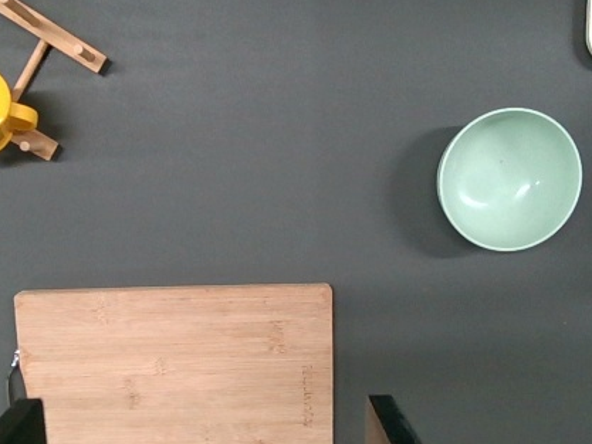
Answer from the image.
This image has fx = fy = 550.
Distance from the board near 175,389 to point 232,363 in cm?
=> The direct distance between point 232,363 and the board near 175,389 works out to 6.7 centimetres.
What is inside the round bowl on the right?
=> Nothing, the bowl is empty.
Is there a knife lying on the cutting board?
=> No, there is no knife on the cutting board.
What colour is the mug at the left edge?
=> Yellow
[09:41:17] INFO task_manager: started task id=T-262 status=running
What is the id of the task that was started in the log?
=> T-262
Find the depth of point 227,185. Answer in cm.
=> The distance between the camera and point 227,185 comes out to 56.8 centimetres.
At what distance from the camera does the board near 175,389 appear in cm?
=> The distance between the lens and the board near 175,389 is 57.5 centimetres.
